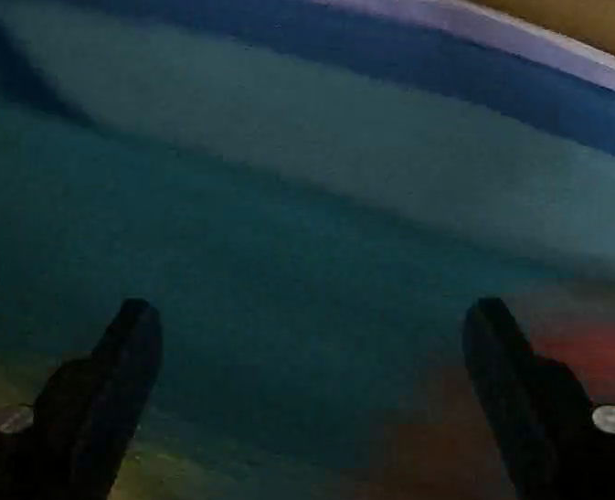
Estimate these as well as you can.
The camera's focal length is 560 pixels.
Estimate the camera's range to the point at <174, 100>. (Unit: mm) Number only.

204

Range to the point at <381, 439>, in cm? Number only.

17.2

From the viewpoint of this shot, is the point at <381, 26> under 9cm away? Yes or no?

no

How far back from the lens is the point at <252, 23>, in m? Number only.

0.210

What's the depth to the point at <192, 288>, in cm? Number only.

18.6

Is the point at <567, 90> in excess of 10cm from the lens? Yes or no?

yes

